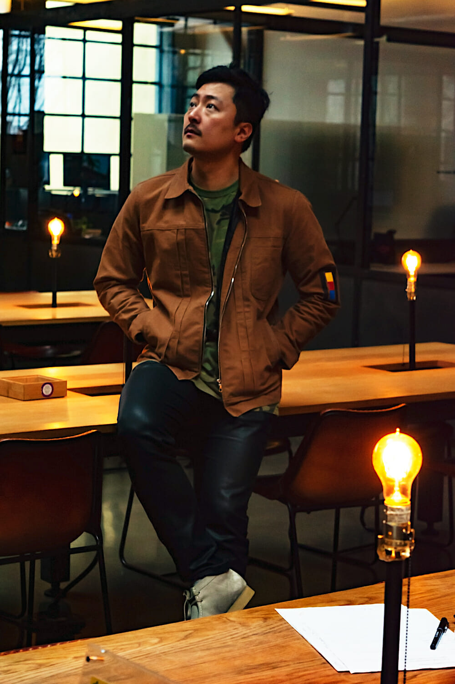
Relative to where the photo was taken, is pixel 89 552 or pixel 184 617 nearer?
pixel 184 617

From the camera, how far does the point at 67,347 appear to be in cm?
555

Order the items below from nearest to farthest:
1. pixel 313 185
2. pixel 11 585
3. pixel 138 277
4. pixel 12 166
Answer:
pixel 138 277 < pixel 11 585 < pixel 313 185 < pixel 12 166

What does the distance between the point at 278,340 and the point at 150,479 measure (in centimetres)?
59

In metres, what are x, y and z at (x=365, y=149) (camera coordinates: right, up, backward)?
(0.89, 1.24, -6.41)

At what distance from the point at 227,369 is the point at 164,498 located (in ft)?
1.36

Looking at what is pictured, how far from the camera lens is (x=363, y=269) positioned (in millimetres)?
6422

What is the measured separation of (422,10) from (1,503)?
14.9 ft

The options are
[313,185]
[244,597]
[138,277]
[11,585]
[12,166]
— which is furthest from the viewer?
[12,166]

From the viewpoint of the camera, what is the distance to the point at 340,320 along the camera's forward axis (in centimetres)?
666

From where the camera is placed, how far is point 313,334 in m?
3.06

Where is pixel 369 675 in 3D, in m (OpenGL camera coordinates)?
(0.20, -0.47, -1.40)

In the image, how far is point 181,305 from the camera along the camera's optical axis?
9.52 feet

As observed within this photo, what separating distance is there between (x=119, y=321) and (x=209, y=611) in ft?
3.08

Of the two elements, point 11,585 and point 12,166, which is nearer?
point 11,585

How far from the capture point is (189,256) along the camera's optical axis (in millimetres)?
2908

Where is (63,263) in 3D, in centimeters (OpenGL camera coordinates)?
(-144, 69, -870)

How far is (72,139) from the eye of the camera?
8656mm

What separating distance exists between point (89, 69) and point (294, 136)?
245 cm

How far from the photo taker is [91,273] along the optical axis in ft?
28.1

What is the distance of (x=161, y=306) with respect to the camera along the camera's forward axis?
117 inches

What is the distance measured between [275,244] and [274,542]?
1780mm
